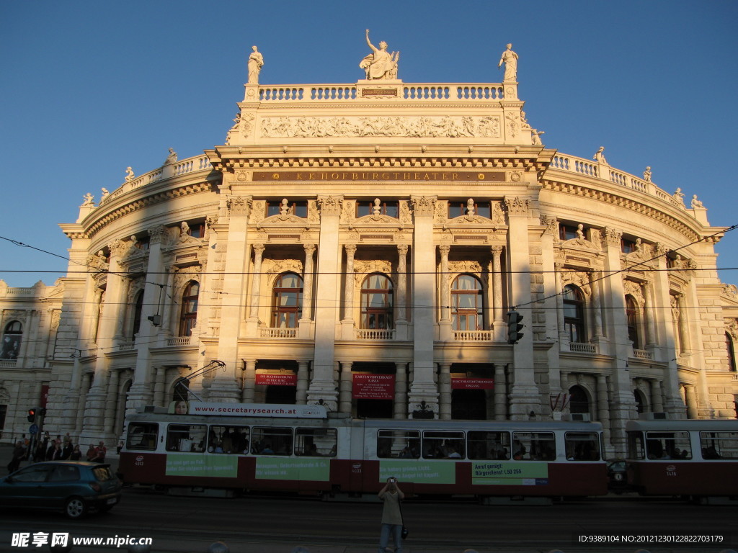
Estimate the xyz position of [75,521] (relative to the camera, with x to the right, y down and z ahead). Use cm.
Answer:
(-701, 585, 1357)

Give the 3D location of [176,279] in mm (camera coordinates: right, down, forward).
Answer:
(-12566, 212, 37219)

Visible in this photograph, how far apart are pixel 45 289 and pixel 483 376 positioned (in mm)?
44932

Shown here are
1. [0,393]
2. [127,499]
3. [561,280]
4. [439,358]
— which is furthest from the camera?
[0,393]

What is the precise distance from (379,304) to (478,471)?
47.8ft

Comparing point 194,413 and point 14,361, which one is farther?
point 14,361

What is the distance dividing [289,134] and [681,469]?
1015 inches

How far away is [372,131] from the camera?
3316 cm

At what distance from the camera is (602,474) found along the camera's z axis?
20.1 meters

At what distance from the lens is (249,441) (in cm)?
2072

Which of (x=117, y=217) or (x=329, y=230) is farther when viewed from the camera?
(x=117, y=217)

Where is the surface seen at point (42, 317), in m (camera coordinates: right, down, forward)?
(-31.56, 3.93, 54.94)

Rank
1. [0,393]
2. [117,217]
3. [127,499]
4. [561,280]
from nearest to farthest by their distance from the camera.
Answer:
[127,499], [561,280], [117,217], [0,393]

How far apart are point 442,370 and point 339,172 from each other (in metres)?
12.5

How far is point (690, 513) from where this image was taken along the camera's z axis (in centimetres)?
1792

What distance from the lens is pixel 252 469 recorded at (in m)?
20.4

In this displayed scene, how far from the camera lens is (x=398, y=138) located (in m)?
32.8

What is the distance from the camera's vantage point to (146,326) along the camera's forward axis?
36250 mm

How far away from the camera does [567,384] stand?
33688 mm

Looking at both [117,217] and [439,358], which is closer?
[439,358]

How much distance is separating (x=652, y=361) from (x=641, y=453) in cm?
1663

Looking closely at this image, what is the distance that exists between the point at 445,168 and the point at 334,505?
19890 mm

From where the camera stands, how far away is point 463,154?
3169cm
